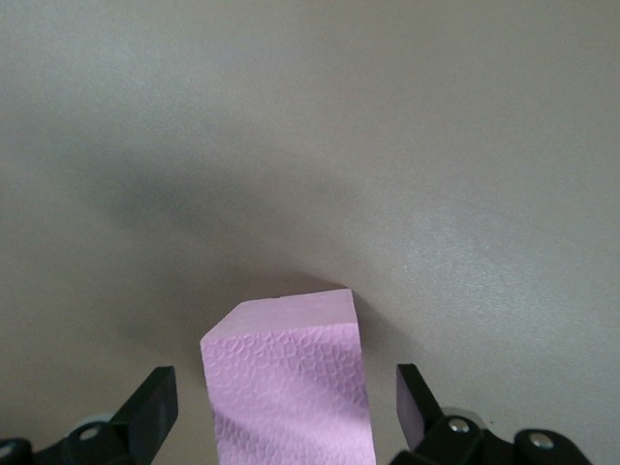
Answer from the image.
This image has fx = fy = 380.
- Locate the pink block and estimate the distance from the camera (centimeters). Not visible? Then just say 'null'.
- (291, 383), 13.2 cm
